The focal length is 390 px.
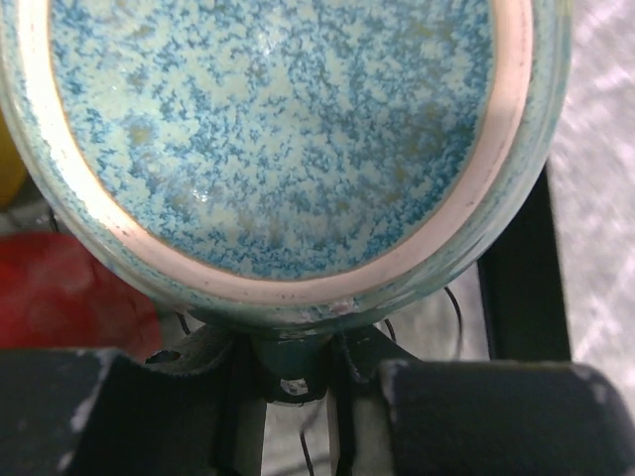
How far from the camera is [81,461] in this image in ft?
0.094

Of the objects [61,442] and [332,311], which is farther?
[332,311]

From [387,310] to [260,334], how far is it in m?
0.029

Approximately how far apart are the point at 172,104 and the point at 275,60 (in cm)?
2.1

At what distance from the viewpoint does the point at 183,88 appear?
72mm

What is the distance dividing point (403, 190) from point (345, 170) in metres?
0.012

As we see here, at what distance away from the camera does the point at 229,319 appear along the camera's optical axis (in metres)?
0.080

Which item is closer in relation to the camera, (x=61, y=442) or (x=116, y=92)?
(x=61, y=442)

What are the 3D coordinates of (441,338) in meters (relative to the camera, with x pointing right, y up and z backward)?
(0.069, -0.054, -0.214)

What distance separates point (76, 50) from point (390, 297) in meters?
0.075

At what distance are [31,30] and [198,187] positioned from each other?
4.0 cm

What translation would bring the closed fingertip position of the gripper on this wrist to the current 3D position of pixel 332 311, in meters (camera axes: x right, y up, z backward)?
(0.009, 0.003, 0.071)

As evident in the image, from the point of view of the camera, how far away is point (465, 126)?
7.3cm

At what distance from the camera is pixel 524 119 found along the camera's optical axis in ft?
0.236

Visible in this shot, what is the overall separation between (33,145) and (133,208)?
0.071 ft

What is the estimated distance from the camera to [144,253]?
7.7 centimetres

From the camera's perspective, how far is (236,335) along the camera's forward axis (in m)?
0.086

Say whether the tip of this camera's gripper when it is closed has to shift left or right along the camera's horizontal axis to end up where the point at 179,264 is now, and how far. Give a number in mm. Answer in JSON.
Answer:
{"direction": "left", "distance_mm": 21}

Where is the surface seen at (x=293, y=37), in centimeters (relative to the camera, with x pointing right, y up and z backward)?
(-0.4, 3.7, -7.0)

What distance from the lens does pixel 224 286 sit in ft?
0.254

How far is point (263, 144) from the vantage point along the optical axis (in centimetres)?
7.4

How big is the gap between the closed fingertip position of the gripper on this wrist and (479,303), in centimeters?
11.9

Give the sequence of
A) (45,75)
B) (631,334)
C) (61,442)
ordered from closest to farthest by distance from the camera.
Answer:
(61,442)
(45,75)
(631,334)

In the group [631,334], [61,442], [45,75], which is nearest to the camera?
[61,442]

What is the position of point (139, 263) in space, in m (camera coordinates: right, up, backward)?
(-0.035, -0.005, -0.077)

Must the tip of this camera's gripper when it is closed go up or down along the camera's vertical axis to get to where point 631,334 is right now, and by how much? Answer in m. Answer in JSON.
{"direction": "down", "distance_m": 0.041}
